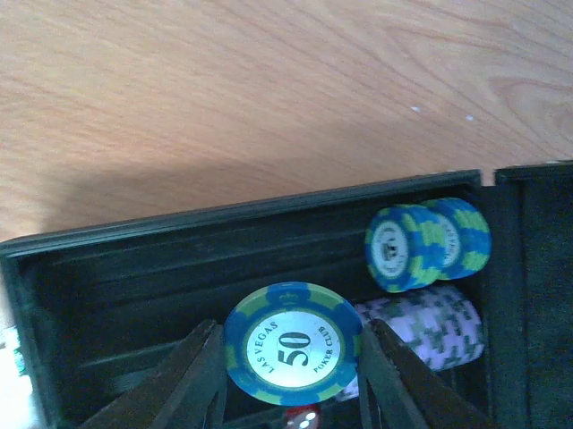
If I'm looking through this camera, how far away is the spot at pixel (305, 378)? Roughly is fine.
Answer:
9 centimeters
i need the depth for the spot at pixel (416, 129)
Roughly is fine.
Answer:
19 centimeters
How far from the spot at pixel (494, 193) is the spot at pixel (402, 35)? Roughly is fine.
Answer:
10 centimeters
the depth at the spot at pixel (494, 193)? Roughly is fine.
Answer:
16 centimeters
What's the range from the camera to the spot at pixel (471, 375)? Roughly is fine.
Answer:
18 centimeters
